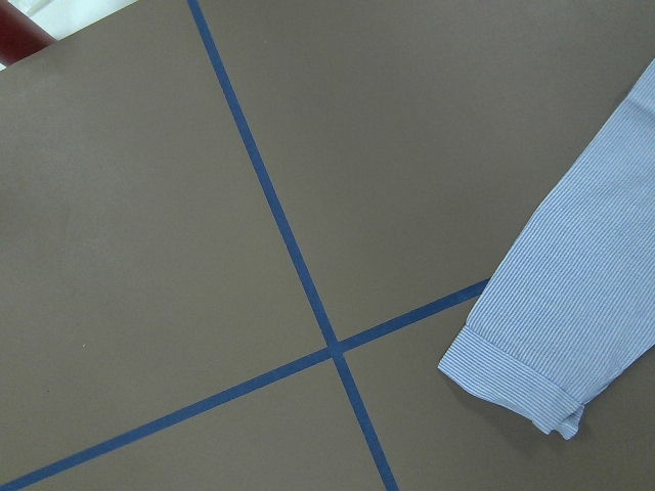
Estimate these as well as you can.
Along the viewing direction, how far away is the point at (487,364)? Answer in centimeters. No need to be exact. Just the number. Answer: 39
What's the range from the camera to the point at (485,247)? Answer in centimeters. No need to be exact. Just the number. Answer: 41
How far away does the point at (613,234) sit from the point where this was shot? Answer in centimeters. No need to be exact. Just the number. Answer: 40
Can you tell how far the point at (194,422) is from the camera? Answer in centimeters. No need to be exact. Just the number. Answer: 43
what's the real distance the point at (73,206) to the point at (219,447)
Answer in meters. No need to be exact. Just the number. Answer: 0.27
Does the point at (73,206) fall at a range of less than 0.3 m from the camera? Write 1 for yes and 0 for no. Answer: 0
